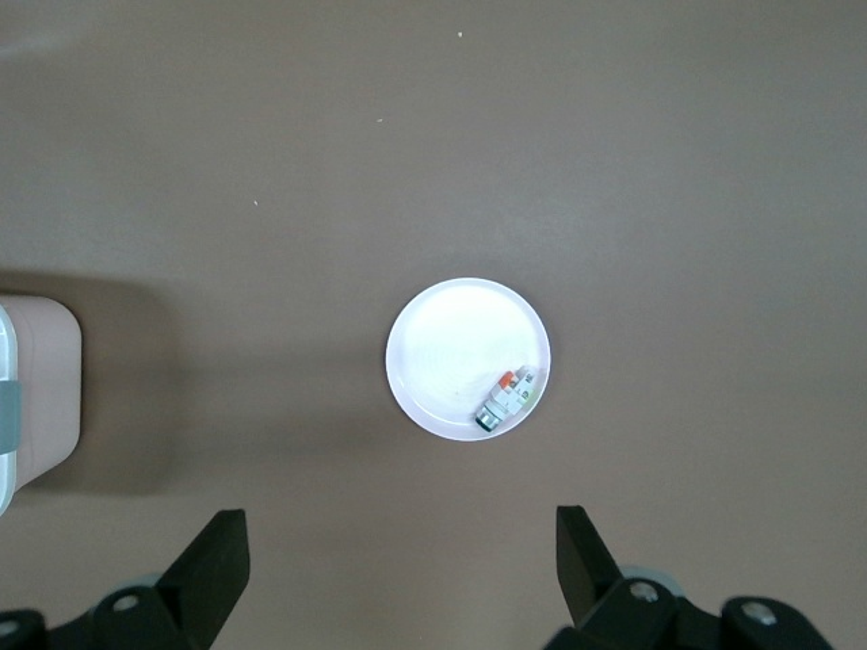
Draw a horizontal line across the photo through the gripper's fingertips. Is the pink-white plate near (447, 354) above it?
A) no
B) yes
B)
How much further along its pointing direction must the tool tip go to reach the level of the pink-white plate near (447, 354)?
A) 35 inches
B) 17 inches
B)
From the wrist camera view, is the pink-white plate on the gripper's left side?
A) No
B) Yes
A)
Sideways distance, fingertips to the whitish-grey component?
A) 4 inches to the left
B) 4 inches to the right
B)
